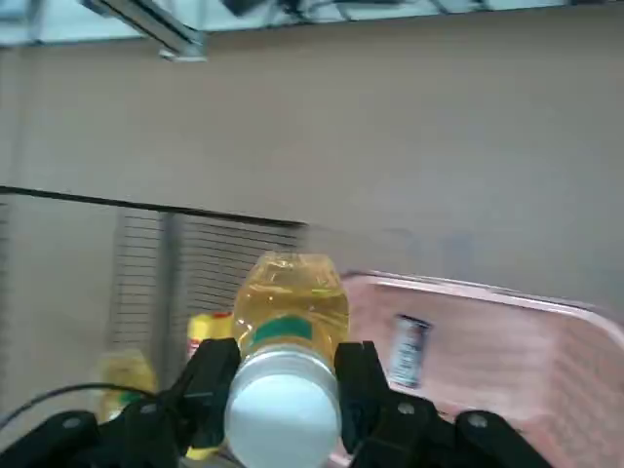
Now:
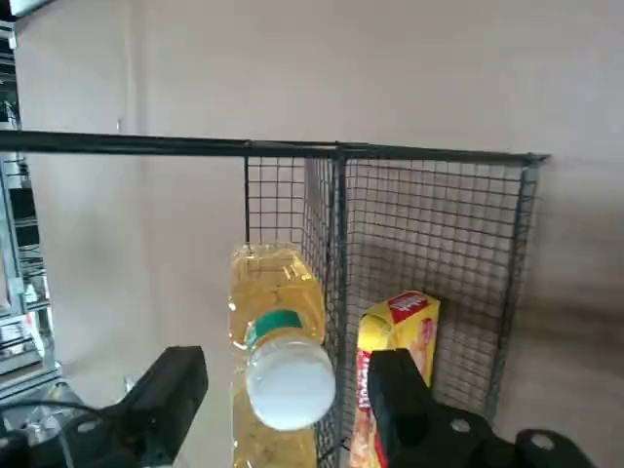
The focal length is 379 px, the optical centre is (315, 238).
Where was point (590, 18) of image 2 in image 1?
[318, 158]
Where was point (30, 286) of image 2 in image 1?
out of view
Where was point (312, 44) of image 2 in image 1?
[175, 143]
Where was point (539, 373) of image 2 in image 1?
hidden
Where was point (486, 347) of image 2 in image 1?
hidden
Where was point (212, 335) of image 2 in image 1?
[65, 369]
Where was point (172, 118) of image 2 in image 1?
[49, 178]
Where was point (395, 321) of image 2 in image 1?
[216, 319]
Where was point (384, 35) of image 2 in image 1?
[221, 146]
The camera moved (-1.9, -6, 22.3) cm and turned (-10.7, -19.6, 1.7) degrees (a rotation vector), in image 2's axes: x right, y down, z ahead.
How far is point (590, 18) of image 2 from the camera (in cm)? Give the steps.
Match in image 1: (318, 158)
Lens distortion: small
Corrected for the turn = (318, 158) rotated by (10.7, 19.6, -1.7) degrees = (454, 69)
Disparity in x = 454 − 590 = -136 px
Pixels from centre = 454 − 315 = 139 px
Depth = (focal length × move right − pixels from centre × move ahead) ÷ disparity = (379 × (-1.9) − 139 × 22.3) ÷ (-136) = (-720.1 − 3099.7) ÷ (-136) = -3819.8 ÷ (-136) = 28.1 cm
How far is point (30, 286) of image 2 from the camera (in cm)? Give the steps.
Match in image 1: out of view, so can't triangulate
Estimated depth ≈ 184.7 cm
